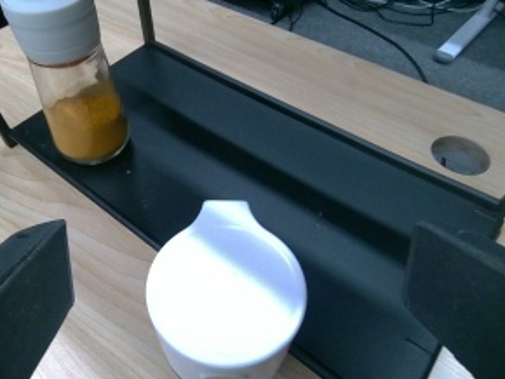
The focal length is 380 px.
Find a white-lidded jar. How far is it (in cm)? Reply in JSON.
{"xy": [54, 26], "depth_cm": 23.1}
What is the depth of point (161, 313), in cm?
13.4
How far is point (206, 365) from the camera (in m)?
0.125
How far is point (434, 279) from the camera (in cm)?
7.9
